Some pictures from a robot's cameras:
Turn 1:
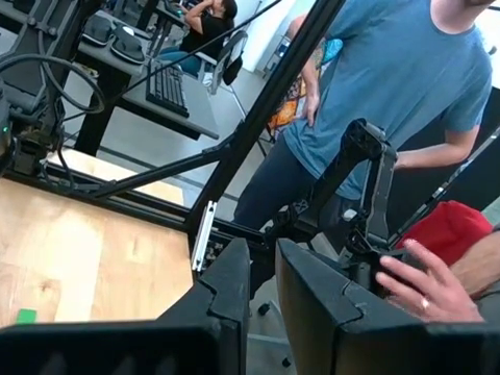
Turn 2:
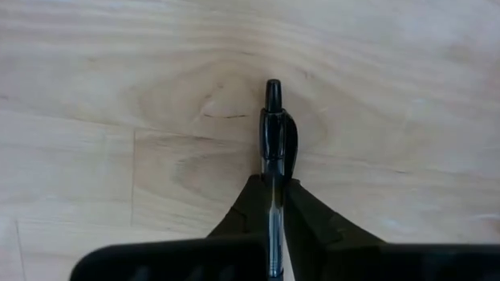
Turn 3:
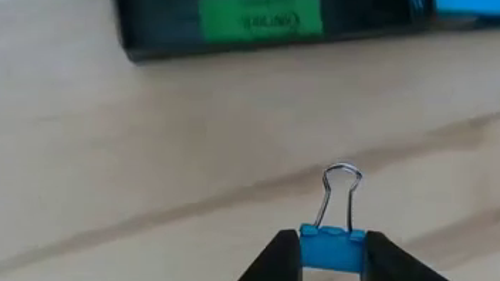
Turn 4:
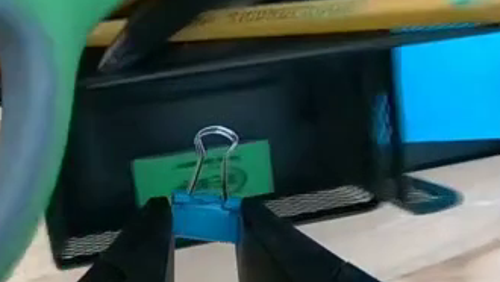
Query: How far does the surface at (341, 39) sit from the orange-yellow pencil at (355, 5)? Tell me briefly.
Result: About 8 millimeters.
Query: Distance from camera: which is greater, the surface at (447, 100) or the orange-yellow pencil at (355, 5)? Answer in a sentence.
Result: That would be the surface at (447, 100).
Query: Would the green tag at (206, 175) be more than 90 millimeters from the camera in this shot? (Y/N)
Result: Y.
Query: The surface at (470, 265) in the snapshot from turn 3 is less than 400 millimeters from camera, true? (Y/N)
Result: Y.
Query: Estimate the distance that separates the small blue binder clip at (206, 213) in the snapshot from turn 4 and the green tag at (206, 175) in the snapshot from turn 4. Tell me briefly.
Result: 74 millimeters or so.
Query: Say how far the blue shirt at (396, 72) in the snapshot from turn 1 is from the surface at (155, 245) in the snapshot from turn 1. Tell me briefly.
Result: Straight line: 771 millimeters.
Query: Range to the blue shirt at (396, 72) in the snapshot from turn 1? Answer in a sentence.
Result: It's about 933 millimeters away.
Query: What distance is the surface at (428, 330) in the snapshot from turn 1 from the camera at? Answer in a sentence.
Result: That's 38 millimeters.
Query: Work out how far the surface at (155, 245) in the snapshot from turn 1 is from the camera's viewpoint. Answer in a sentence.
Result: It's 689 millimeters away.
